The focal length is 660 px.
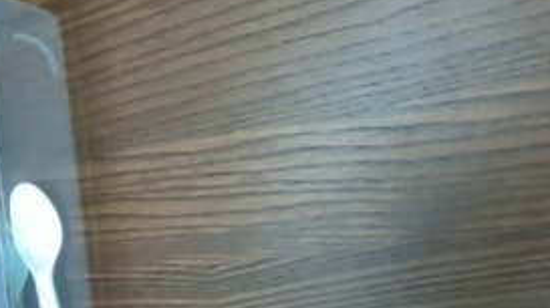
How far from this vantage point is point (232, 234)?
37.3 centimetres

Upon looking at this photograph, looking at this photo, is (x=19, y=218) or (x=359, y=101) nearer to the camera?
(x=359, y=101)

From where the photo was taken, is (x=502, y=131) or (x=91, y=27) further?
(x=91, y=27)

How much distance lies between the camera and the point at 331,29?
1.157ft

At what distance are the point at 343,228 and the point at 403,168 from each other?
0.046 m

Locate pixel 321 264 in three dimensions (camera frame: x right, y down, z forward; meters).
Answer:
(0.025, 0.060, 0.362)

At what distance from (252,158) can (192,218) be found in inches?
1.99

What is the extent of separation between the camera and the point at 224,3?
1.204 ft

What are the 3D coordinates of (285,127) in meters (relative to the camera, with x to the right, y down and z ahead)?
(0.005, -0.015, 0.362)

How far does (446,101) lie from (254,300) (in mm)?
151

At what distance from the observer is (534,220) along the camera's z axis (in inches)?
13.13

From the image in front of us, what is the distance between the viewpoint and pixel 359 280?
0.357m

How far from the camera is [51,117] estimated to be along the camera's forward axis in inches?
14.85

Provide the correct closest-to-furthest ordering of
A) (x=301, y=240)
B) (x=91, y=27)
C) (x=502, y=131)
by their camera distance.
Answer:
(x=502, y=131), (x=301, y=240), (x=91, y=27)

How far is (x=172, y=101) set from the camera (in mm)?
378

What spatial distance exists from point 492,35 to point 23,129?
0.251 metres

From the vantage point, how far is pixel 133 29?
15.03 inches

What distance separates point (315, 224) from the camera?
0.361m

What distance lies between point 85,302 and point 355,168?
18.2cm

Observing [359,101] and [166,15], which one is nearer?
[359,101]

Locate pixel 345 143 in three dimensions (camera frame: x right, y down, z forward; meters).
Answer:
(0.038, -0.006, 0.355)

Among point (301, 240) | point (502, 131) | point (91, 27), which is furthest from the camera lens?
point (91, 27)

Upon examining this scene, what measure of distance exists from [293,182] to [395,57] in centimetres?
8.7
